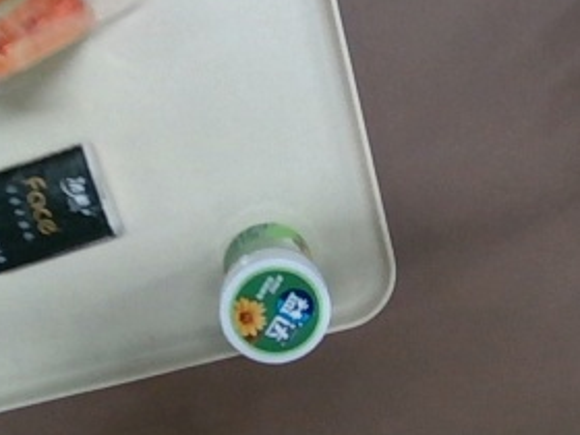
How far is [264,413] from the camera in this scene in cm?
49.6

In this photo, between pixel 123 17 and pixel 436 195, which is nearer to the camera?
pixel 123 17

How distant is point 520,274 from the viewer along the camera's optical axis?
48.7 cm

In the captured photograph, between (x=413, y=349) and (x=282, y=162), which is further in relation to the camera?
(x=413, y=349)

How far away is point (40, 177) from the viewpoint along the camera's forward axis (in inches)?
16.76

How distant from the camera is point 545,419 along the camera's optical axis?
1.668 feet

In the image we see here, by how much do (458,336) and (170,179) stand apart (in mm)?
198

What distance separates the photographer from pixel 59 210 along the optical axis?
0.429 metres

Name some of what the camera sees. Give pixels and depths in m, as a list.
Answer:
- gum (274, 299): 0.391 m

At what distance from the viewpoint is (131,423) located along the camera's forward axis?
49.2 cm

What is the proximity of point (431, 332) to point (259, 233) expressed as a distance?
12.5 cm

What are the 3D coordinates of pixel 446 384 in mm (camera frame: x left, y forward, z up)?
(-95, 499, -102)

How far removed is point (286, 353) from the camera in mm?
398

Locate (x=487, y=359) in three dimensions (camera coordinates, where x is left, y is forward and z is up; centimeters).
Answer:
(-12.0, 49.8, -8.6)

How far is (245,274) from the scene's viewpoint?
388 mm

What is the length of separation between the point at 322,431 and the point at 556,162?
8.47 inches
